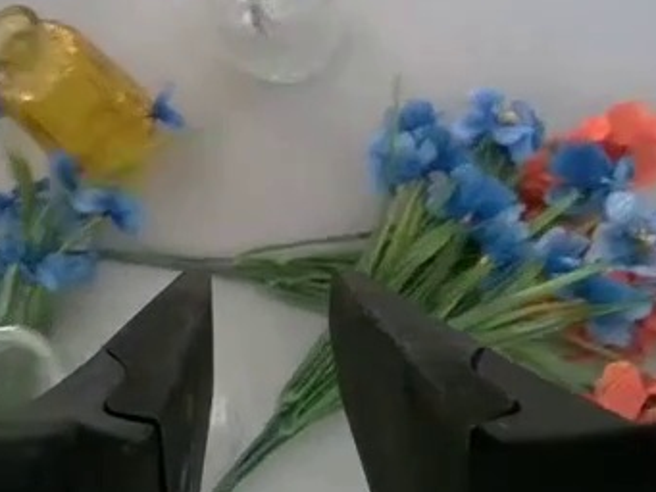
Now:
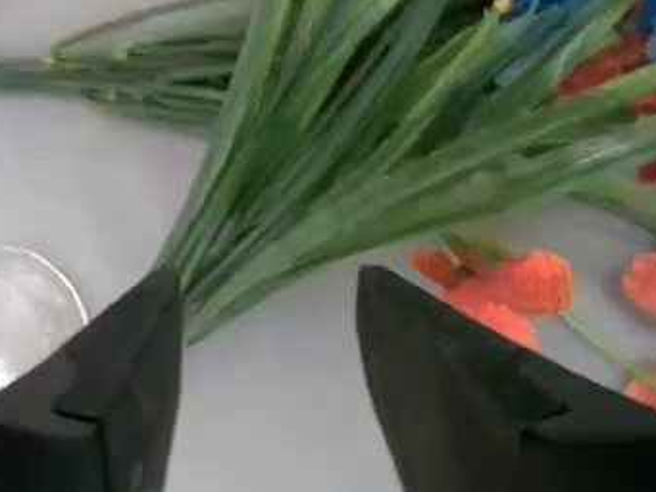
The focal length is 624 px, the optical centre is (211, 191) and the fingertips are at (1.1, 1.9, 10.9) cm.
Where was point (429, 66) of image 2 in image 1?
[447, 287]
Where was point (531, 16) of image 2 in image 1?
[497, 268]
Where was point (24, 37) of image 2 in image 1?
[219, 246]
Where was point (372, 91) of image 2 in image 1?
[418, 294]
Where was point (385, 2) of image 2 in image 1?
[427, 254]
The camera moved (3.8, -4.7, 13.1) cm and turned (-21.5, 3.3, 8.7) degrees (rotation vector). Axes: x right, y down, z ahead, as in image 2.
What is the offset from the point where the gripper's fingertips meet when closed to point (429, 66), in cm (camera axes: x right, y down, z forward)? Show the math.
Match in image 1: (447, 287)
Lens distortion: too large to triangulate
Estimated depth ~ 13.1 cm
Right of the camera = (x - centre x) * depth / focal length = (429 - 211) * 13.1 / 624 = 4.6 cm
Down from the camera = (y - centre y) * depth / focal length = (66 - 191) * 13.1 / 624 = -2.6 cm
Offset = (right, down, depth) - fingertips = (4.6, -2.6, 13.1) - (1.1, 1.9, 10.9) = (3.5, -4.5, 2.2) cm
Would closing now pinch that exact spot? no
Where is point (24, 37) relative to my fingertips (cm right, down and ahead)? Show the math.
Match in image 1: (219, 246)
Lens distortion: small
Corrected for the turn = (219, 246) rotated by (21.5, -3.3, -8.7) degrees = (172, 8)
Disparity in x = 172 - 24 = 148 px
Pixels from centre = 172 - 211 = -39 px
Depth = (focal length * move right - pixels from centre * move ahead) / disparity = (624 * 3.8 - (-39) * 13.1) / 148 = (2371.2 - (-510.9)) / 148 = 2882.1 / 148 = 19.5 cm
Right of the camera = (x - centre x) * depth / focal length = (24 - 211) * 19.5 / 624 = -5.8 cm
Down from the camera = (y - centre y) * depth / focal length = (37 - 191) * 19.5 / 624 = -4.8 cm
Offset = (right, down, depth) - fingertips = (-5.8, -4.8, 19.5) - (1.1, 1.9, 10.9) = (-6.9, -6.7, 8.6) cm
Would closing now pinch that exact spot? no
